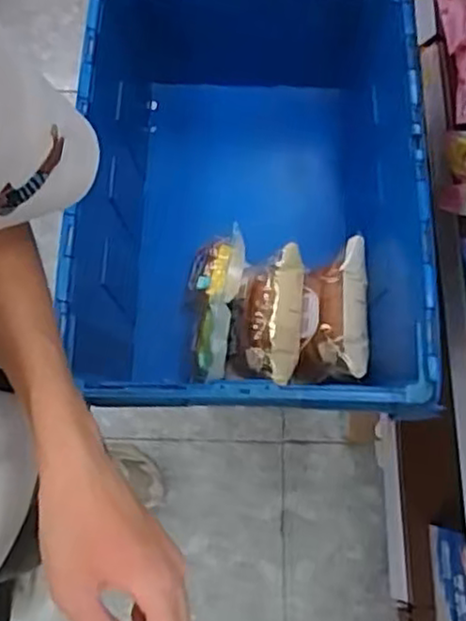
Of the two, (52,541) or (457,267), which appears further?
(457,267)

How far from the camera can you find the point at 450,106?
106.2 cm

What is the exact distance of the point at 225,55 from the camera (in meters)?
1.04

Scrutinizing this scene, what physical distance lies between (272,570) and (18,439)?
2.954 ft

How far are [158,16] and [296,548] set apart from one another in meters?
0.99

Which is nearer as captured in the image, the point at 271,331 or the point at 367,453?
the point at 271,331

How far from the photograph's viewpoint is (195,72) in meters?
1.10

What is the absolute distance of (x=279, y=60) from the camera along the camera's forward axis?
1038 mm

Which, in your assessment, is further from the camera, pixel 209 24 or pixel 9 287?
pixel 209 24

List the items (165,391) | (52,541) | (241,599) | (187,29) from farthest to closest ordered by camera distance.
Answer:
(241,599) > (187,29) > (165,391) > (52,541)

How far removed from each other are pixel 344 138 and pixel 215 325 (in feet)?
1.49

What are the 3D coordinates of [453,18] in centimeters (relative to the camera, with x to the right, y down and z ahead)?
(35.9, -47.4, 104.5)

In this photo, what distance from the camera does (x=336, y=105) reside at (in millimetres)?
1113

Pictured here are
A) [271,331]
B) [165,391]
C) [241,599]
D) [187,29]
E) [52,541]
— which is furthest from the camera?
[241,599]

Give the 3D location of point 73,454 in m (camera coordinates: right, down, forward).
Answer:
(-0.093, 0.082, 0.413)

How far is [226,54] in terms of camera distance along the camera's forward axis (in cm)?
103.5

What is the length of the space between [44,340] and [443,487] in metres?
0.93

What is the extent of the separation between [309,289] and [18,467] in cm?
50.3

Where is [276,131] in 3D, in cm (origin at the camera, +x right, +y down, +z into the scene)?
(7.8, -31.8, 117.0)

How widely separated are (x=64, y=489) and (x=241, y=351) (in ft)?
1.67

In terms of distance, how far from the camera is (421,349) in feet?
2.38

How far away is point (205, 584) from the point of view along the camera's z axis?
51.62 inches

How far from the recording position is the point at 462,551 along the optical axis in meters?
1.08
